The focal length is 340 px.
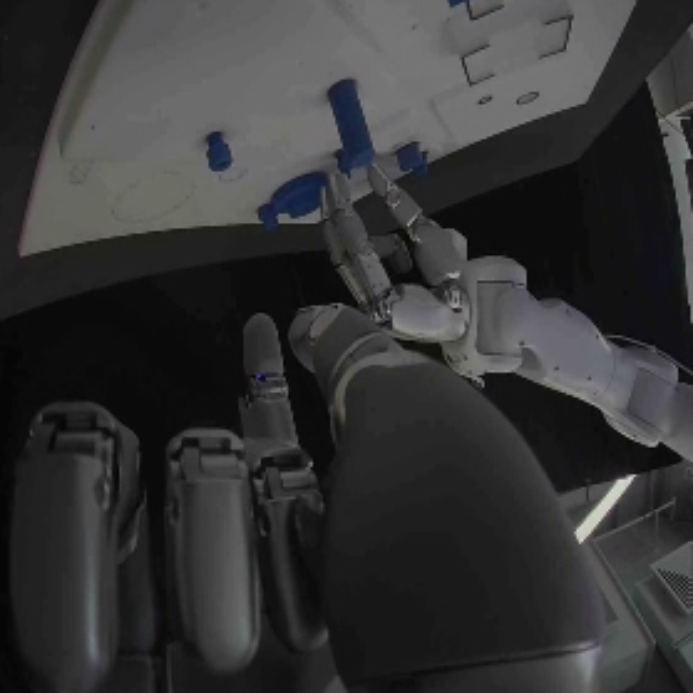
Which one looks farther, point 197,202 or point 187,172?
point 197,202

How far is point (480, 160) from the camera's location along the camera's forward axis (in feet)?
1.51

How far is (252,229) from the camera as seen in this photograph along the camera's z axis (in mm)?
402

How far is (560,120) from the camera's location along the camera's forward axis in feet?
1.17

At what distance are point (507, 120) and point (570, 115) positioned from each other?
134mm

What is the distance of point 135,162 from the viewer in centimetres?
16.5

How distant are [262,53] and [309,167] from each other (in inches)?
6.64

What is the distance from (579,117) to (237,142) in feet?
1.46

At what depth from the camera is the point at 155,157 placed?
0.15m

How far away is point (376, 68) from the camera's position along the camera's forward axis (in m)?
0.16

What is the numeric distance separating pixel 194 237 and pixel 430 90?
253 millimetres

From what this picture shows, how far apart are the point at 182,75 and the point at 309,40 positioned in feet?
0.18

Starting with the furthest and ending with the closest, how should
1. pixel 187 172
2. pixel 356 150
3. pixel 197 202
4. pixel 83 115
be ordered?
pixel 197 202 → pixel 187 172 → pixel 356 150 → pixel 83 115

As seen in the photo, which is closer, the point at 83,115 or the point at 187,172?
the point at 83,115

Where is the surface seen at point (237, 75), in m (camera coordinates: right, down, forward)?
(-0.046, -0.096, 0.126)

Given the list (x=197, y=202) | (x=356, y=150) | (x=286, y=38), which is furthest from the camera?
(x=197, y=202)

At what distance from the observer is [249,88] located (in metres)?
0.14

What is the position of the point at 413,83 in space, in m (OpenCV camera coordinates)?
(0.046, -0.145, 0.204)

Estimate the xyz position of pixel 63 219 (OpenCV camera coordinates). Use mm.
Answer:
(-180, -72, 165)

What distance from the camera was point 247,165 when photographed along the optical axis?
0.745ft

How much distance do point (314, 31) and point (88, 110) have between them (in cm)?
9.3

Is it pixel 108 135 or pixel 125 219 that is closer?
pixel 108 135

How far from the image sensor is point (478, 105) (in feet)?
0.84
